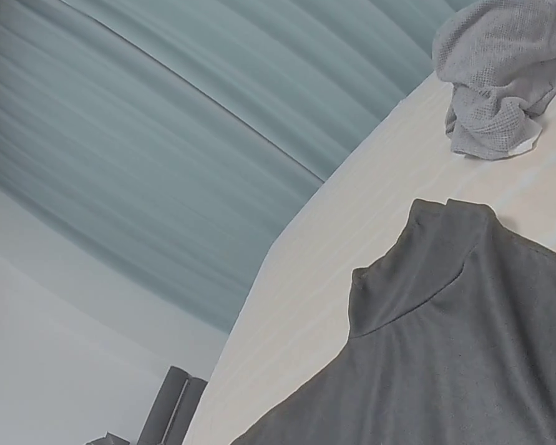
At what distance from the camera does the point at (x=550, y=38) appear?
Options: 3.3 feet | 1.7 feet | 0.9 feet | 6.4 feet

0.9 feet

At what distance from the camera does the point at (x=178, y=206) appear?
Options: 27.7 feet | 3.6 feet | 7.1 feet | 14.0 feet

7.1 feet

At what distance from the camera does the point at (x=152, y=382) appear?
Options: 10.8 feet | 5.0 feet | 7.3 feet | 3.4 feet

7.3 feet

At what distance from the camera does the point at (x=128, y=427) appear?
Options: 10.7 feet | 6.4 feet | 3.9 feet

6.4 feet

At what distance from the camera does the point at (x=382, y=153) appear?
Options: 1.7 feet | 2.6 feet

2.6 feet

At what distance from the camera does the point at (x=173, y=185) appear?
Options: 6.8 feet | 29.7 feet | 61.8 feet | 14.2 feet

6.8 feet

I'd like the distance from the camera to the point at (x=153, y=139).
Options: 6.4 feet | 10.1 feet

6.4 feet

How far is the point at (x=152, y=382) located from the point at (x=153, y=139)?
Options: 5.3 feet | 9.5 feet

5.3 feet

